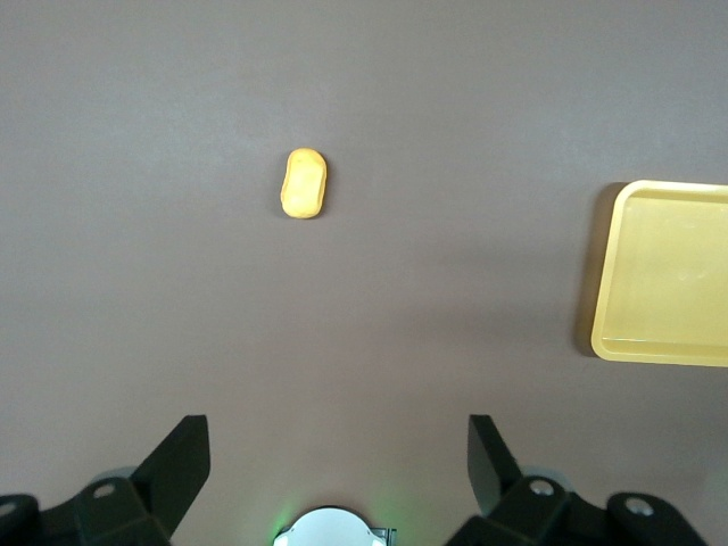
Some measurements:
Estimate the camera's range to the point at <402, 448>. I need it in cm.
Roughly 69.6 cm
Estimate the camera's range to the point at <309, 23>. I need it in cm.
Roughly 57.8 cm
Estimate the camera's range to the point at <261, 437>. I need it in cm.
Roughly 69.5 cm
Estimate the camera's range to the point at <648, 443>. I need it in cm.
Roughly 68.9 cm
